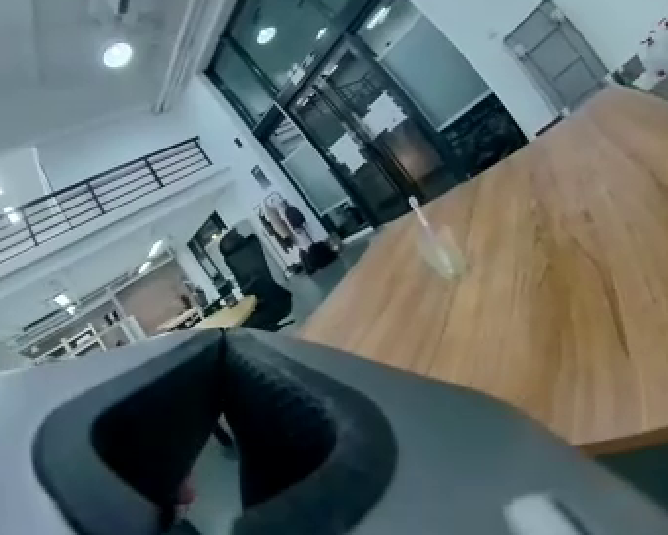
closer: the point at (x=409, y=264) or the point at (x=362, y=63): point at (x=409, y=264)
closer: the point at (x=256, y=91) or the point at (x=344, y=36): point at (x=344, y=36)
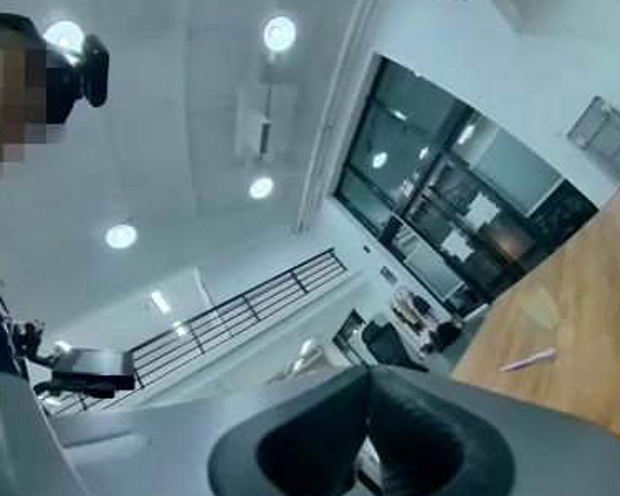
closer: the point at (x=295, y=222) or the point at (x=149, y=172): point at (x=149, y=172)
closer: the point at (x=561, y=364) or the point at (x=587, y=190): point at (x=561, y=364)
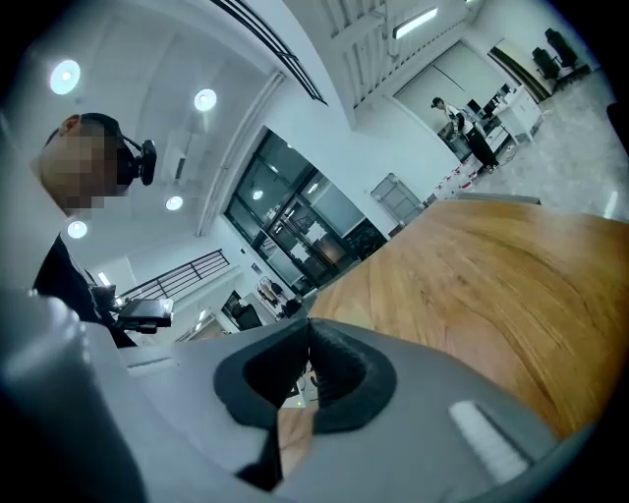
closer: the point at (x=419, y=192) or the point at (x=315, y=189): point at (x=419, y=192)
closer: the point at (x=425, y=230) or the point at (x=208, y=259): point at (x=425, y=230)
